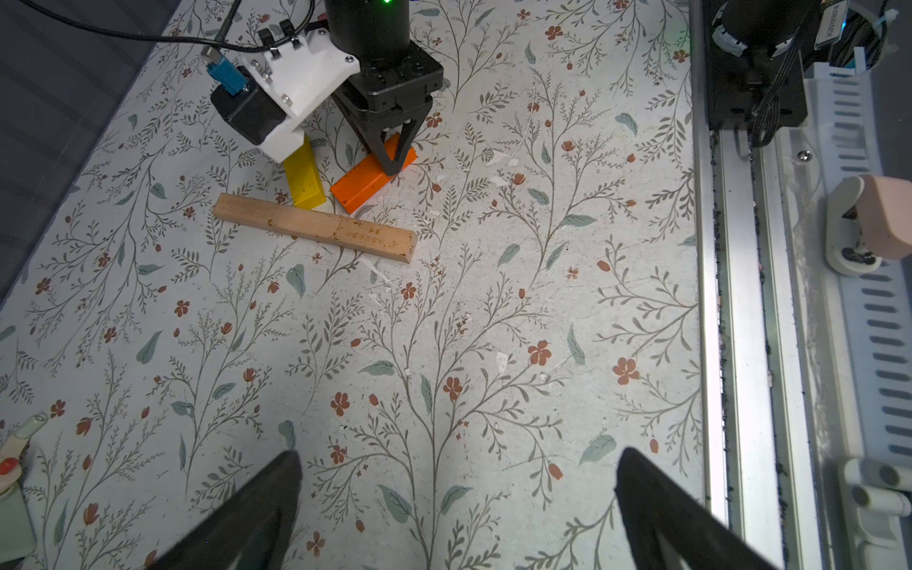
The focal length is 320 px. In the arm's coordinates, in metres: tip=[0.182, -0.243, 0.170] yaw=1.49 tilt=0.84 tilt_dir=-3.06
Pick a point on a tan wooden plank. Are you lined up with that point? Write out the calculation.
Tan wooden plank: at (391, 242)
Where the gripper would land if lowered vertically: (494, 432)
Offset right in the image: about -0.084 m
Offset up in the image: about 0.147 m
Image right, in the arm's axes = (cos(yaw), sin(yaw)) = (cos(1.49), sin(1.49)) = (0.081, 0.997)
Image up, in the arm's axes = (-sin(yaw), cos(yaw)) = (-0.997, 0.081)
Move = offset right * image right + offset up * image up = -0.084 * (0.081, 0.997) + 0.147 * (-0.997, 0.081) = (-0.153, -0.072) m
New position = tip + move = (0.182, -0.243) + (-0.153, -0.072) = (0.029, -0.315) m
Distance to move = sqrt((-0.153)^2 + (-0.072)^2) = 0.169 m
Lined up (within 0.02 m)? 0.169 >= 0.02, so no
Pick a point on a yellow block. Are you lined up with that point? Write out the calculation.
Yellow block: at (305, 185)
Where the gripper would land if lowered vertically: (494, 432)
Offset right in the image: about -0.179 m
Offset up in the image: about 0.215 m
Image right, in the arm's axes = (cos(yaw), sin(yaw)) = (cos(1.49), sin(1.49)) = (0.081, 0.997)
Image up, in the arm's axes = (-sin(yaw), cos(yaw)) = (-0.997, 0.081)
Move = offset right * image right + offset up * image up = -0.179 * (0.081, 0.997) + 0.215 * (-0.997, 0.081) = (-0.229, -0.161) m
New position = tip + move = (0.182, -0.243) + (-0.229, -0.161) = (-0.047, -0.404) m
Distance to move = sqrt((-0.229)^2 + (-0.161)^2) = 0.280 m
Lined up (within 0.02 m)? 0.280 >= 0.02, so no
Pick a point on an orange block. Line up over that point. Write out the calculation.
Orange block: at (365, 179)
Where the gripper would land if lowered vertically: (494, 432)
Offset right in the image: about -0.114 m
Offset up in the image: about 0.213 m
Image right, in the arm's axes = (cos(yaw), sin(yaw)) = (cos(1.49), sin(1.49)) = (0.081, 0.997)
Image up, in the arm's axes = (-sin(yaw), cos(yaw)) = (-0.997, 0.081)
Move = offset right * image right + offset up * image up = -0.114 * (0.081, 0.997) + 0.213 * (-0.997, 0.081) = (-0.222, -0.096) m
New position = tip + move = (0.182, -0.243) + (-0.222, -0.096) = (-0.040, -0.339) m
Distance to move = sqrt((-0.222)^2 + (-0.096)^2) = 0.242 m
Lined up before moving (within 0.02 m)? 0.242 >= 0.02, so no
